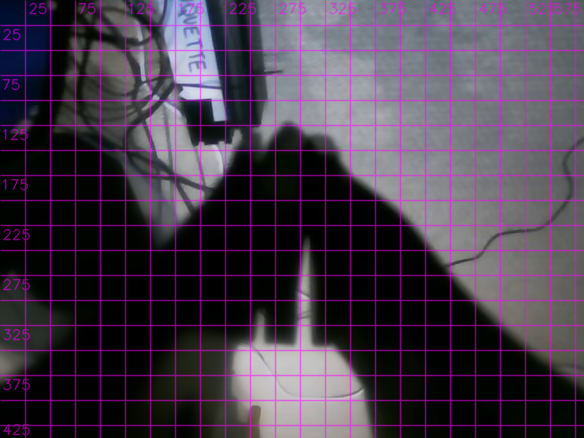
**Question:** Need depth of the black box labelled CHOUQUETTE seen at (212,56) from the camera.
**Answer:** I'd estimate 24.4 inches.

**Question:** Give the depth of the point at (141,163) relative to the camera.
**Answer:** Around 29.5 inches.

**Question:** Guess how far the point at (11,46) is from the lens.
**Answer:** Approximately 6.7 inches.

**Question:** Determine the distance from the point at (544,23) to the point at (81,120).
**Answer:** About 24.8 inches apart.

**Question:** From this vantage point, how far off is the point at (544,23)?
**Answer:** It's 22.9 inches away.

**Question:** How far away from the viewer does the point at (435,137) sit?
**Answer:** Depth: 27.3 inches.

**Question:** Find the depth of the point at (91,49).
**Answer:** About 24.8 inches from the camera.

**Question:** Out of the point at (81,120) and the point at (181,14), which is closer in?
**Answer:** The point at (181,14) is closest.

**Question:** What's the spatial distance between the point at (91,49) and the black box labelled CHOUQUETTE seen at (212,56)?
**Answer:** Close to 6.3 inches.

